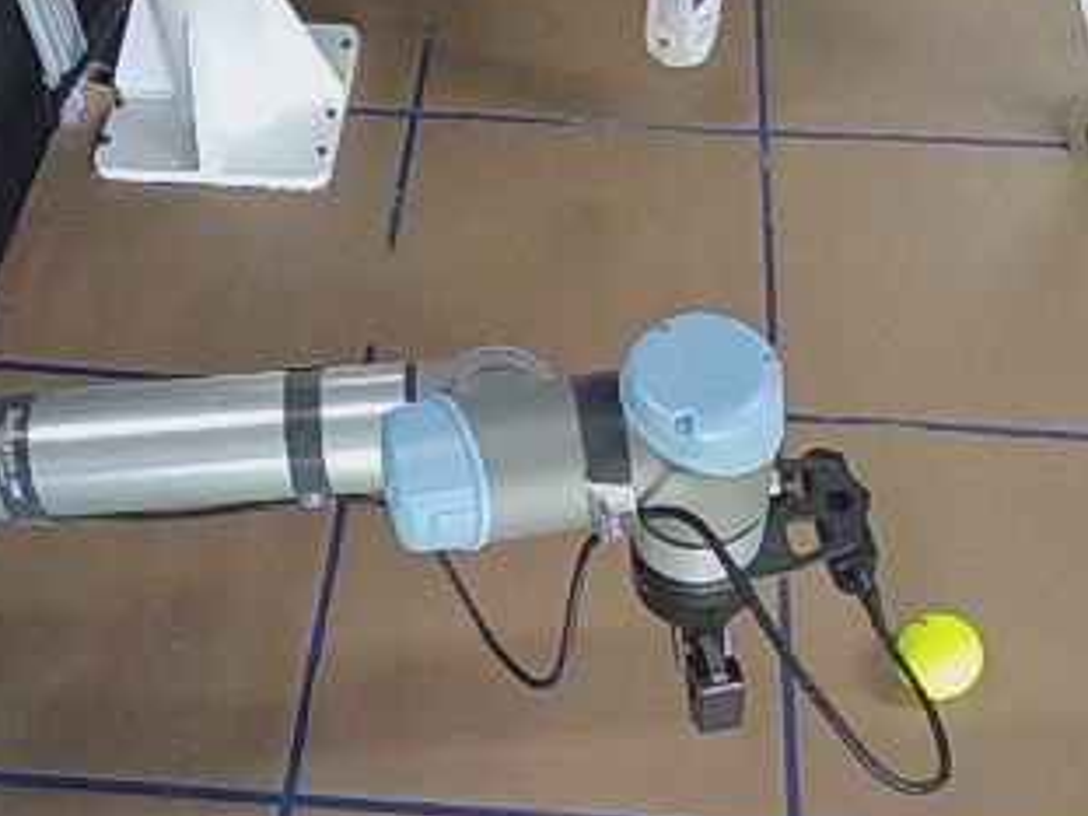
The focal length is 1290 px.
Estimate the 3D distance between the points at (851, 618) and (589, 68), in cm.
75.0
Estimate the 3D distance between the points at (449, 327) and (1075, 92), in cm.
79.5
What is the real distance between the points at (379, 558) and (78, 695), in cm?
27.4
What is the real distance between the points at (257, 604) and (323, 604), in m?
0.058
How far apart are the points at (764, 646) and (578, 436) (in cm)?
55.1
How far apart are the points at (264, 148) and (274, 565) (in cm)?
52.3
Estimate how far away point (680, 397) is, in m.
0.587
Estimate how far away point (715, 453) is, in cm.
59.2
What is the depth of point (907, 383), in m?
1.261
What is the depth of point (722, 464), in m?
0.600
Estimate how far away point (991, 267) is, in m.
1.347
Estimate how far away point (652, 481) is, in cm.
60.9
